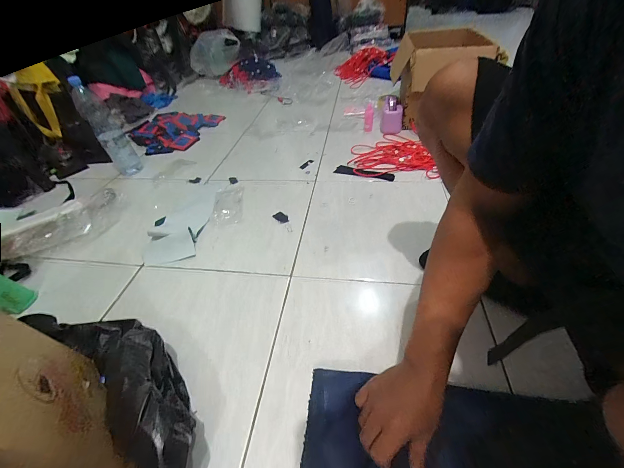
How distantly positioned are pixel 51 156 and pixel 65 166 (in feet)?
0.167

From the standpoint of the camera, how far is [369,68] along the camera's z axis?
1.722m

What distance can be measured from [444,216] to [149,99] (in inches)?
75.83

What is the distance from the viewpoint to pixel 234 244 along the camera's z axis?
27.76 inches

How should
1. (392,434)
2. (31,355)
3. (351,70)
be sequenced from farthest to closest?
(351,70), (31,355), (392,434)

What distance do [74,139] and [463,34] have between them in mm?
1653

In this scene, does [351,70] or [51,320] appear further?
[351,70]

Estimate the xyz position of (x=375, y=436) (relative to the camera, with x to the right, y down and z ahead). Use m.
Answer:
(0.076, 0.243, 0.319)

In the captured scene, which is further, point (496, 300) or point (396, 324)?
point (396, 324)

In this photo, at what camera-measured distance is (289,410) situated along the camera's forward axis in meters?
0.425

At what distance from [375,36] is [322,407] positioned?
267.2 cm

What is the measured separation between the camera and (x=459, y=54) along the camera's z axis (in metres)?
1.071

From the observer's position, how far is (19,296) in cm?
60.6

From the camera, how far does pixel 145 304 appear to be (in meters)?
0.597

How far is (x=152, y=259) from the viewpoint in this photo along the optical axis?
695 mm

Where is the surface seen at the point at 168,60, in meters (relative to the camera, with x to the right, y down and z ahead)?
(-0.829, -1.002, 1.530)

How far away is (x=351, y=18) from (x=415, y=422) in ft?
8.868

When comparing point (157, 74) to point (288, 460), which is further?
point (157, 74)

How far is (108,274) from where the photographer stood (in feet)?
2.203

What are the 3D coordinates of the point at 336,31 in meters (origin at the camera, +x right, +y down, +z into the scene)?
(0.188, -1.567, 2.052)

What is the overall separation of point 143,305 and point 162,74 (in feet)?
4.879

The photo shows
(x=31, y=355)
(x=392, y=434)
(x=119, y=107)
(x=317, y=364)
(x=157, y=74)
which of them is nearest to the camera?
(x=392, y=434)

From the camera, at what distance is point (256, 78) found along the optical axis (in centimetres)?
161.5
